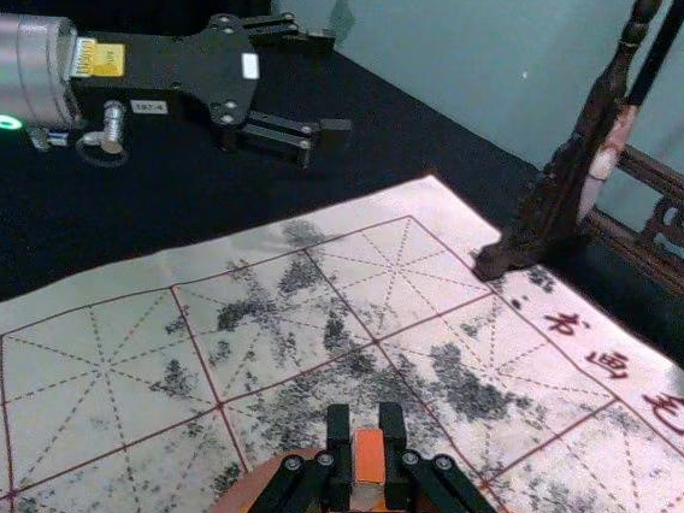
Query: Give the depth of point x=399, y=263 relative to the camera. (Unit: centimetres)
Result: Approximately 35 cm.
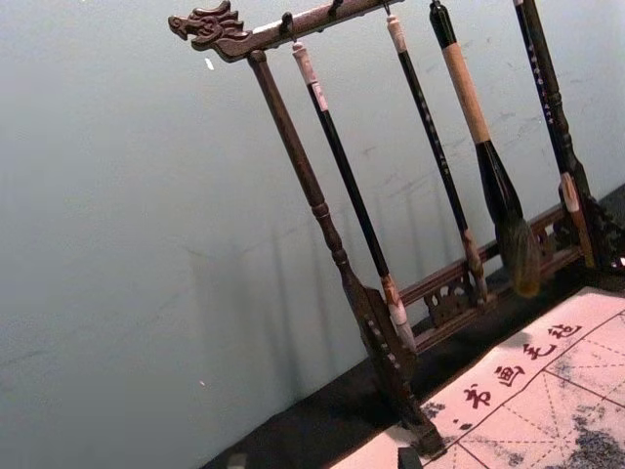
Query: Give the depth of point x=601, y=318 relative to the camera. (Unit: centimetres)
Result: Approximately 25 cm.
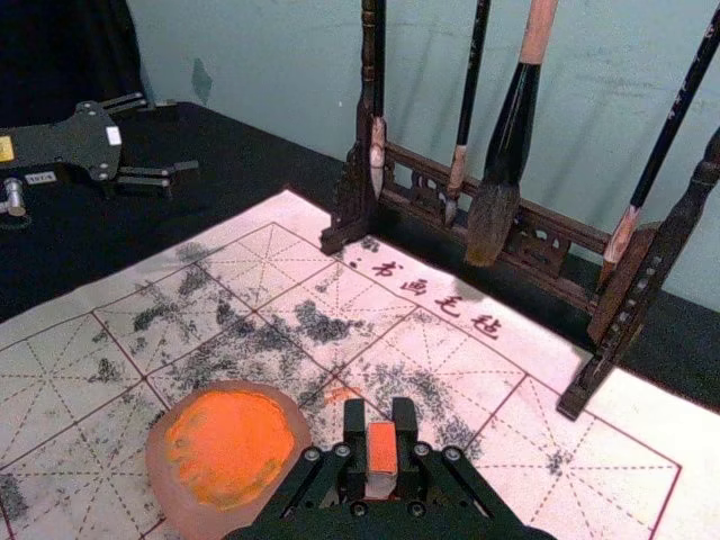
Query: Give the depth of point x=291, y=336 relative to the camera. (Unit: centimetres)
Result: Approximately 35 cm.
